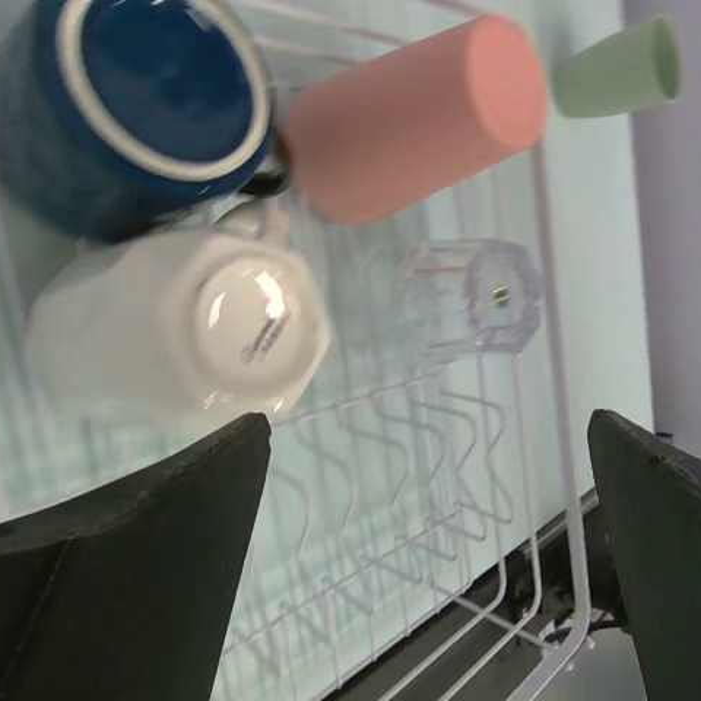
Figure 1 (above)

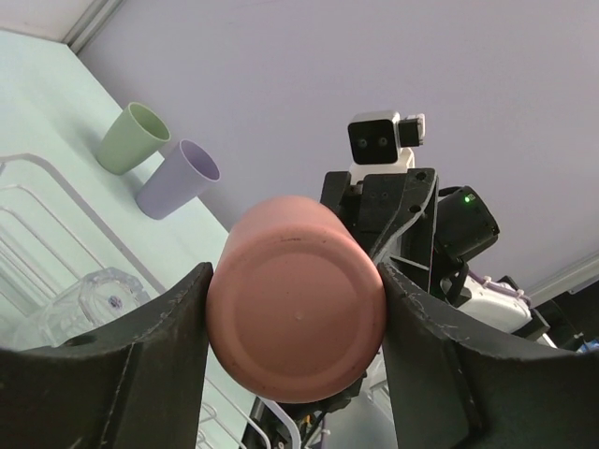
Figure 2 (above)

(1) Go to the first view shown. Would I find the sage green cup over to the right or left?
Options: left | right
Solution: right
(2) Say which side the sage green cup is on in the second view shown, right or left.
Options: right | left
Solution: left
